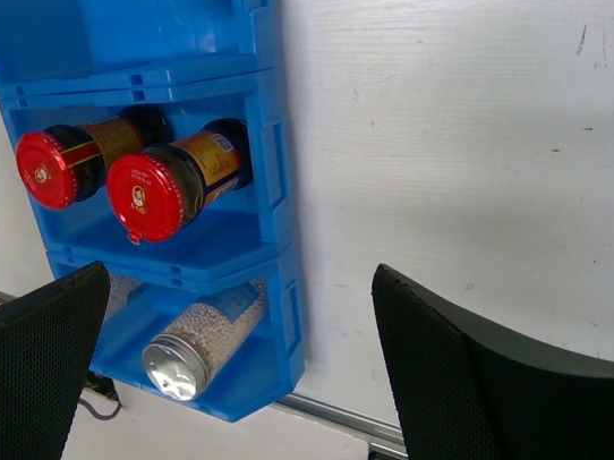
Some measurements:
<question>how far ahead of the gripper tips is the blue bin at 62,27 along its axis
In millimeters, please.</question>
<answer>336 mm along the approach axis.</answer>
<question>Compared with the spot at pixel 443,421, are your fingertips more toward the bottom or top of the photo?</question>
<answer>The fingertips are nearer the top of the photo than the spot at pixel 443,421.</answer>
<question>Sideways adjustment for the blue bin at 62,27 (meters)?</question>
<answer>It's 0.187 m left.</answer>
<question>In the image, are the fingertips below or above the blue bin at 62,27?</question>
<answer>In the image, the fingertips are below the blue bin at 62,27.</answer>
